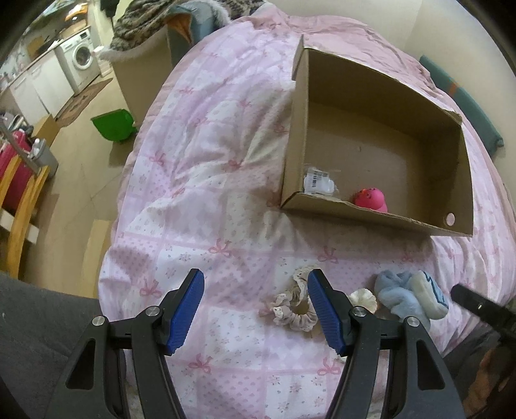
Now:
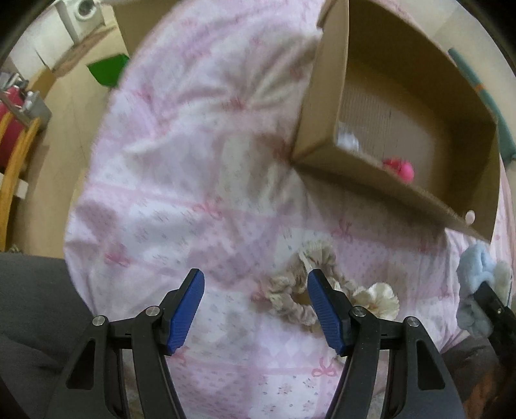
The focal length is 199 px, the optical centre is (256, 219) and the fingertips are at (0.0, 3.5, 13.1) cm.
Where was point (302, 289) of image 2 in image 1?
[299, 302]
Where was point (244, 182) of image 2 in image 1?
[246, 228]
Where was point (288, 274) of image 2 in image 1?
[286, 292]
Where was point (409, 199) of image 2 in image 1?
[383, 221]
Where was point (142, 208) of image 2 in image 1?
[169, 252]
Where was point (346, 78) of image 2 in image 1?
[309, 133]
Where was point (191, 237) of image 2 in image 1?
[209, 272]
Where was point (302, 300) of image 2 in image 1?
[299, 311]
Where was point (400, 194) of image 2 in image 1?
[374, 219]
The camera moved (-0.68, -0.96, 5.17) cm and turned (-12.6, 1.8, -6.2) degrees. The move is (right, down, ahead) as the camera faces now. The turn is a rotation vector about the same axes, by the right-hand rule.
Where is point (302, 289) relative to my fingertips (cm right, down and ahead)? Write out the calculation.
Match in image 1: (299, 302)
Lens distortion: too large to triangulate
Depth by eye ≈ 14.4 cm
Right of the camera ≈ 3.6 cm
Down from the camera ≈ 5.4 cm
From the fingertips = (right, down, depth) - fingertips = (3.6, 5.4, 14.4) - (0.0, 3.5, 13.1) = (3.6, 1.9, 1.3) cm
If I closed now, would that point be between the fingertips? no
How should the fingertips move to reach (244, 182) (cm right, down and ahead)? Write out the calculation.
Match in image 1: (246, 228)
Lens distortion: small
With the camera's turn undone = (246, 228) rotated by (12.6, -1.8, 6.2) degrees = (241, 182)
Disparity in x = 241 - 244 = -3 px, too small to triangulate
Depth by eye ≈ 16.4 cm
Right of the camera = (x - centre x) * depth / focal length = (244 - 256) * 16.4 / 199 = -1.0 cm
Down from the camera = (y - centre y) * depth / focal length = (182 - 219) * 16.4 / 199 = -3.0 cm
From the fingertips = (right, down, depth) - fingertips = (-1.0, -3.0, 16.4) - (0.0, 3.5, 13.1) = (-1.0, -6.5, 3.3) cm
If I closed now, would that point be between the fingertips? no
